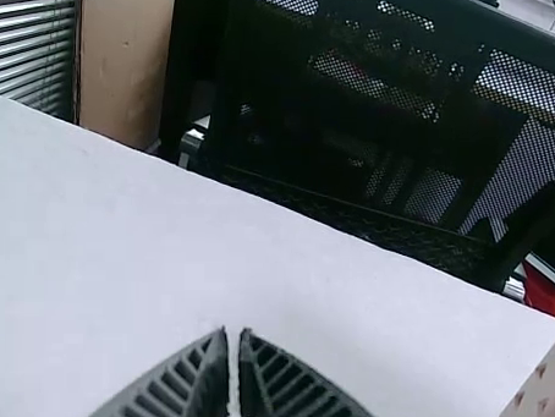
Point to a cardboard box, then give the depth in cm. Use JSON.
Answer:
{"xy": [132, 39], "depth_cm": 108.3}

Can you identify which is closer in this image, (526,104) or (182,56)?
(526,104)

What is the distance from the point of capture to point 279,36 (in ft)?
1.89

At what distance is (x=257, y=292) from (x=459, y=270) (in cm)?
46.4

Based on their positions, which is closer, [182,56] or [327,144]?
[327,144]

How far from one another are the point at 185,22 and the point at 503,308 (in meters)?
1.09

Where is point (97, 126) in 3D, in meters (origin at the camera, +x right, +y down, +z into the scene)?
(-0.339, -0.154, 1.039)

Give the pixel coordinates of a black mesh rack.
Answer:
(418, 125)

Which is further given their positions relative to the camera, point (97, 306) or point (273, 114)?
point (273, 114)

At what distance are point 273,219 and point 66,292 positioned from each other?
0.17 m

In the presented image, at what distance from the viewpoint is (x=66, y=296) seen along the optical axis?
26.8cm

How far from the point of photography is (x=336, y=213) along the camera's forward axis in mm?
671

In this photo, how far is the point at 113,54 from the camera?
1020mm

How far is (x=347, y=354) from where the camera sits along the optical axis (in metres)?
0.31

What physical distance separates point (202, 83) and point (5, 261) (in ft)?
3.72

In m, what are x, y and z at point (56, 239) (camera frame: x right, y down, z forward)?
(-0.122, 0.017, 0.302)

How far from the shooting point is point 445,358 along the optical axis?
13.31 inches

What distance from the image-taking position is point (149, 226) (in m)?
0.34

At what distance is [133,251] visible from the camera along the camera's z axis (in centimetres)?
31.6
